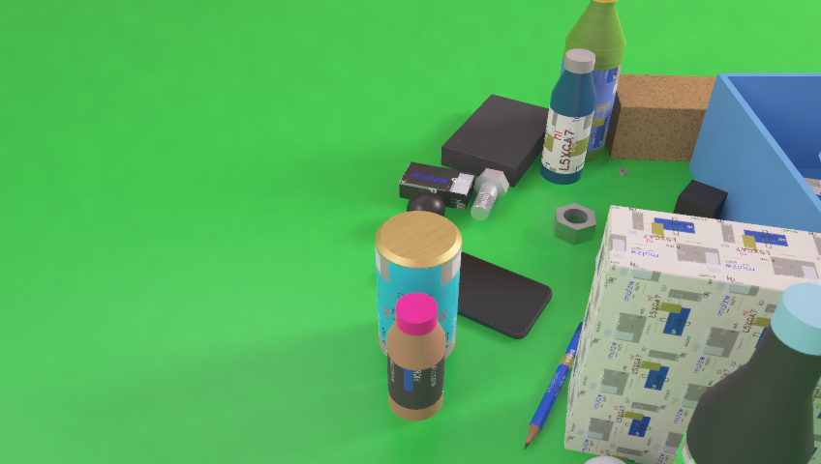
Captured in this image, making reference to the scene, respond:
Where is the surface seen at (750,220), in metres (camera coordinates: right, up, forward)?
(0.324, 0.011, 0.670)

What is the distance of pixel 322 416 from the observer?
0.55 meters

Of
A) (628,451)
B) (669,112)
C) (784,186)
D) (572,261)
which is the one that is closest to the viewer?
(628,451)

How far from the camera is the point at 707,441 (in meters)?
0.38

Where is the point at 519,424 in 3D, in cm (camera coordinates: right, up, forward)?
(8.4, -15.0, 54.6)

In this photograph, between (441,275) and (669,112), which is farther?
(669,112)

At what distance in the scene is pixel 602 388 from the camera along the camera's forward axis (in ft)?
1.57

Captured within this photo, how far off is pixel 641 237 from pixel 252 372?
33.4cm

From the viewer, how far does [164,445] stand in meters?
0.53

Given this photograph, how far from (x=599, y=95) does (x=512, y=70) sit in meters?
0.26

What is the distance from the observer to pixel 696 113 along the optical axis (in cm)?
78.5

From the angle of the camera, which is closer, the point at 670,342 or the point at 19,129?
the point at 670,342

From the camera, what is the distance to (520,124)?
2.750ft

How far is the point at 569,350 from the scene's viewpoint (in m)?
0.59

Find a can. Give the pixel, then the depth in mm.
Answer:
[418, 268], 510 mm

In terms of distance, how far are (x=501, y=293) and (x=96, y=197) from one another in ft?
1.49

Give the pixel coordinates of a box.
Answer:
[439, 184]

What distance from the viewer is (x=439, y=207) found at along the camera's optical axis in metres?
0.71

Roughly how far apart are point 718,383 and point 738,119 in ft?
1.30
